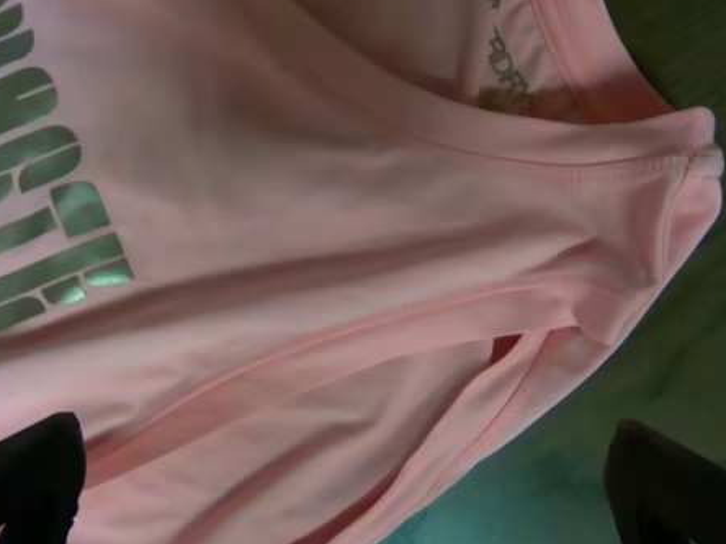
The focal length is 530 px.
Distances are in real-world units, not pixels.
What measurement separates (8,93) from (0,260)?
0.06 m

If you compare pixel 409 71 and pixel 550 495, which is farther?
pixel 550 495

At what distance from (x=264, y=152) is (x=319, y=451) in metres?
0.12

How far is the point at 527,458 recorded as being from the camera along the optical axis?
0.21m

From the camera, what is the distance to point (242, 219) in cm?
19.5

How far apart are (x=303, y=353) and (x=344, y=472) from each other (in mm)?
51

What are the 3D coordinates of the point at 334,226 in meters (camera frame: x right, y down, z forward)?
(-0.011, -0.017, 0.196)

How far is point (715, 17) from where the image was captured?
20.3 centimetres

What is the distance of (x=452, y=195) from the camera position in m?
0.20

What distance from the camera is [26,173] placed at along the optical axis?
0.19 meters

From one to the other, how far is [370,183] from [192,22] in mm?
87

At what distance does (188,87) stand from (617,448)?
0.17 meters

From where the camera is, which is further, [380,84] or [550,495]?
[550,495]

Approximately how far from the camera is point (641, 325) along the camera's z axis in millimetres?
212

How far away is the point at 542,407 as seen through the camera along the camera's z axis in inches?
8.34

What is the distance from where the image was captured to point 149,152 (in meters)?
0.19

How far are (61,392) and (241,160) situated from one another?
110 mm

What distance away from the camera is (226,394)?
0.653 ft

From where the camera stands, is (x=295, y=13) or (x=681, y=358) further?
(x=681, y=358)

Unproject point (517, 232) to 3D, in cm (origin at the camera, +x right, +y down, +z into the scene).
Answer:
(5.8, -1.5, 20.0)

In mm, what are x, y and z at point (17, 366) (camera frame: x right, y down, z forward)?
(-129, 35, 192)
